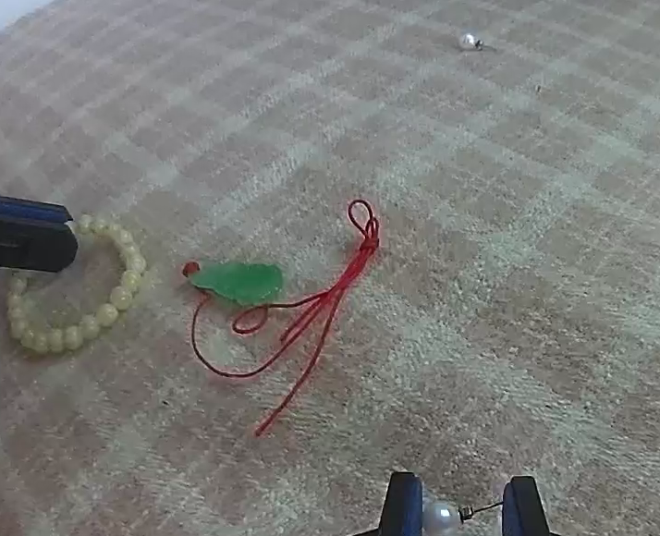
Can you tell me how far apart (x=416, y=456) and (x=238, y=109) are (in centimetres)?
18.1

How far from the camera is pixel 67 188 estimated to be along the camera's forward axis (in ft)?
0.800

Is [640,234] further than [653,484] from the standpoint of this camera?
Yes

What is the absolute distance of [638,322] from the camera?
145 millimetres

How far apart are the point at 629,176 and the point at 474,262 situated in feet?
0.243

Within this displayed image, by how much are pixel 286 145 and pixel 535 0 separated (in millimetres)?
191

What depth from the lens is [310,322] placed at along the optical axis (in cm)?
16.4

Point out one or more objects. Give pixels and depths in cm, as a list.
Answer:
- glassy green pendant (245, 280): 18.0 cm
- shiny pearl earring (446, 517): 12.1 cm

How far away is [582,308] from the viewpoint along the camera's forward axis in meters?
0.152

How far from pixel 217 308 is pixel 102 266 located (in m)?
0.060

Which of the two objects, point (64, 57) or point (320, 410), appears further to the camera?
point (64, 57)

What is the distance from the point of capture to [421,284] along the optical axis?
0.552 ft

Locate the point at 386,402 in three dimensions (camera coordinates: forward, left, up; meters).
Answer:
(0.145, -0.014, -0.035)

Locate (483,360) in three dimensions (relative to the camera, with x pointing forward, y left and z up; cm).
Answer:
(14.7, -4.1, -2.5)

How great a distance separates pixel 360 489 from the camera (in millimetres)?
131

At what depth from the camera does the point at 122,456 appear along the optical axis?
0.491 ft

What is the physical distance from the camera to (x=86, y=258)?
0.687ft
